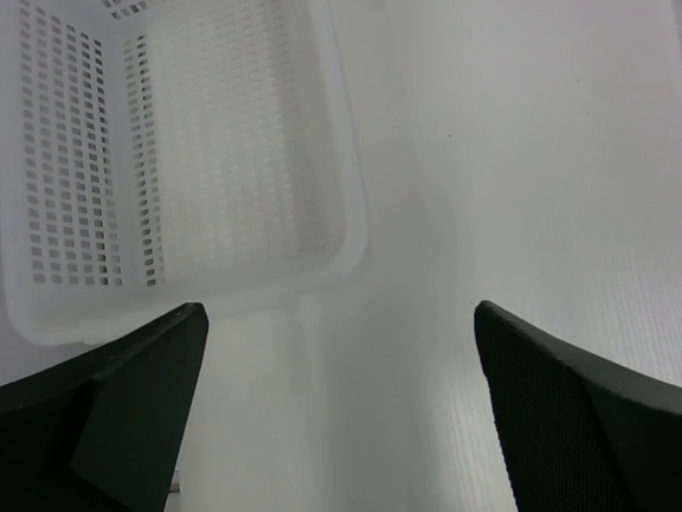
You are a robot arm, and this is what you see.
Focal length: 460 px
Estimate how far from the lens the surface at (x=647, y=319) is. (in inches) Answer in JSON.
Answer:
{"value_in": 13}
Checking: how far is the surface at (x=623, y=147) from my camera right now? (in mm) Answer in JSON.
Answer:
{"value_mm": 359}
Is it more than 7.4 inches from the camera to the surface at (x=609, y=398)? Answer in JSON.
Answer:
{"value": false}
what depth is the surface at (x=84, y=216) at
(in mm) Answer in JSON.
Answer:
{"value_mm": 389}
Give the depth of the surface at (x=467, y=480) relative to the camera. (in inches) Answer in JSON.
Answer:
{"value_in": 14}
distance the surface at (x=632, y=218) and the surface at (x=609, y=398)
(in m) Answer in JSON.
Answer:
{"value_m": 0.33}
